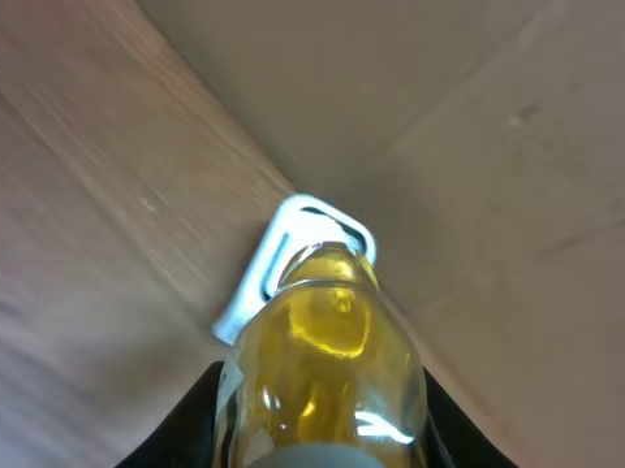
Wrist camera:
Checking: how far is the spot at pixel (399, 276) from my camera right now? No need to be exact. 43 cm.
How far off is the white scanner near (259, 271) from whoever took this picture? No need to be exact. 32 cm.
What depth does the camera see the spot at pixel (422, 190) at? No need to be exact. 35 cm.
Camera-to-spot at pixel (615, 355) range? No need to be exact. 31 cm.
